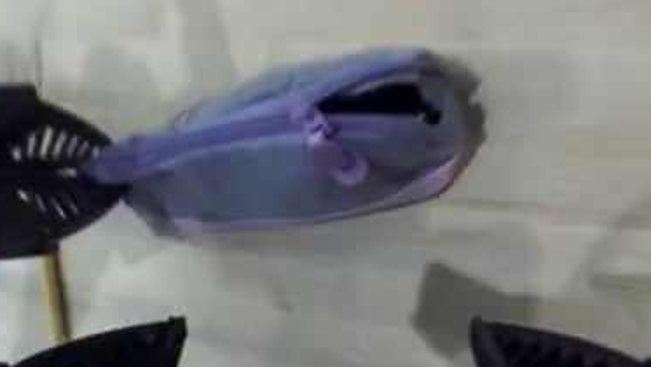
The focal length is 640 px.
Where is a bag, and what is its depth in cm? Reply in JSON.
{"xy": [332, 142], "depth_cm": 29.0}
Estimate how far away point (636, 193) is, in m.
0.315
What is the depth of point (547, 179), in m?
0.333
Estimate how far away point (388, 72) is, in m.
0.281
